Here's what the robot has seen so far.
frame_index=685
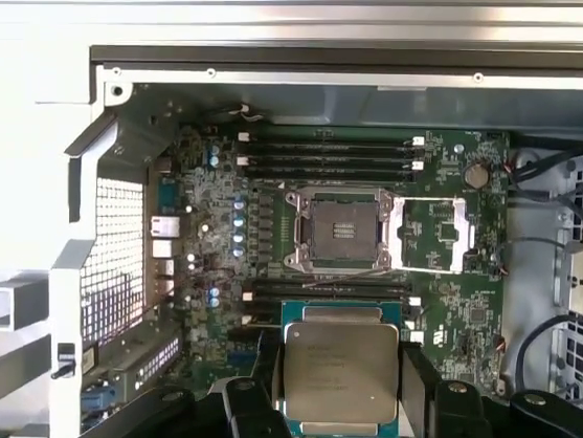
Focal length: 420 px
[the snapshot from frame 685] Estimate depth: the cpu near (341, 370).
15.5 centimetres
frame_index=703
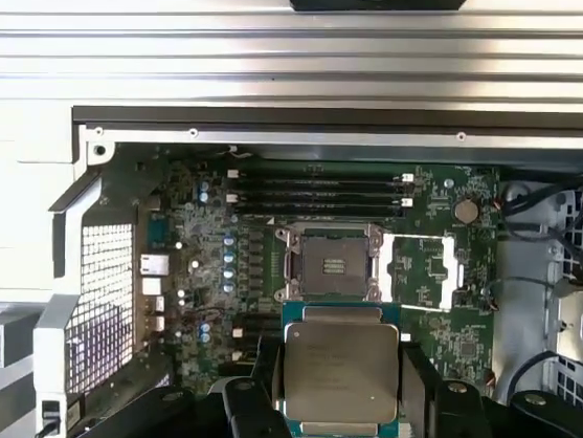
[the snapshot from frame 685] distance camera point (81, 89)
22.3 centimetres
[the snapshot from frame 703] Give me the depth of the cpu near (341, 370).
15.5 centimetres
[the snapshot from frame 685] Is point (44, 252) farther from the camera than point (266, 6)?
yep
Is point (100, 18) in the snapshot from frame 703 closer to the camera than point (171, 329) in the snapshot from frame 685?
yep
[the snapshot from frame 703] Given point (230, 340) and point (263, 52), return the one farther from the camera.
point (230, 340)
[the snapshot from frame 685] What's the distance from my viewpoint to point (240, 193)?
37.0 centimetres
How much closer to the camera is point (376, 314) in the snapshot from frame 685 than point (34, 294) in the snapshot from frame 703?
24.1 centimetres
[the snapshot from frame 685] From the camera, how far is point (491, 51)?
20.8 centimetres
